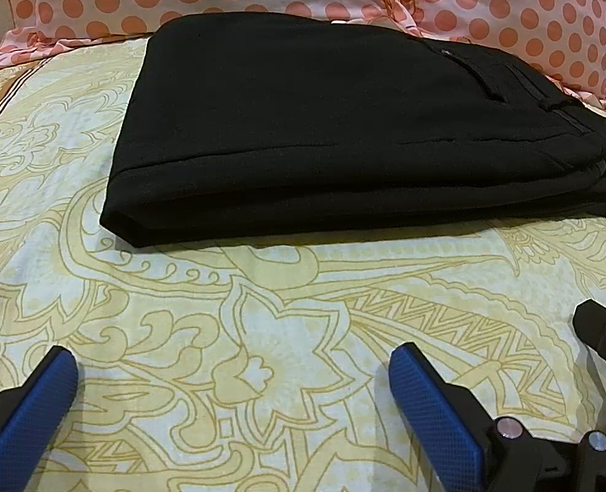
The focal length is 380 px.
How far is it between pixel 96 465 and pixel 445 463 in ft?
0.307

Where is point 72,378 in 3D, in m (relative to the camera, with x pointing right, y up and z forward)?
(-0.068, -0.041, 0.093)

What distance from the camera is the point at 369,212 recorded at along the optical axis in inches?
5.84

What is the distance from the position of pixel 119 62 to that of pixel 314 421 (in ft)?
1.046

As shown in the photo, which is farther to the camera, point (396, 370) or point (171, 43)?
point (171, 43)

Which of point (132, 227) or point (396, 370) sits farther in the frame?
point (132, 227)

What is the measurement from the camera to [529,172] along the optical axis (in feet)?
0.547

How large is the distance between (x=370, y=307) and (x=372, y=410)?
0.125ft

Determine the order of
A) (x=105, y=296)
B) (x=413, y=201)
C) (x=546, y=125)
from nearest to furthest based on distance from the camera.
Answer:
(x=105, y=296) → (x=413, y=201) → (x=546, y=125)

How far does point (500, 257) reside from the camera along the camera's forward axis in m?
0.158

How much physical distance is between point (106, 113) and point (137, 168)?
11.1cm

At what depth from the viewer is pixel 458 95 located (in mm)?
213

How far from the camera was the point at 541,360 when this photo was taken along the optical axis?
0.122 m

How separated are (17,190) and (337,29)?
0.251 meters

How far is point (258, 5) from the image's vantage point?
330mm

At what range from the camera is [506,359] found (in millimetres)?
121

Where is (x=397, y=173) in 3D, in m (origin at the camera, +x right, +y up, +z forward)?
(0.039, 0.029, 0.147)

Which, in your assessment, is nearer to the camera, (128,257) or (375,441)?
(375,441)

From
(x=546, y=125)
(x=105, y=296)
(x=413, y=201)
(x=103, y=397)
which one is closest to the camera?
(x=103, y=397)

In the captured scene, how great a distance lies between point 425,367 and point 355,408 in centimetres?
2.6

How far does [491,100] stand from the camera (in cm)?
22.0

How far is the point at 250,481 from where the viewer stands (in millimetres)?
88

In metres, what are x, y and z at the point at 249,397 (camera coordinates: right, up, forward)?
(-0.015, -0.045, 0.105)
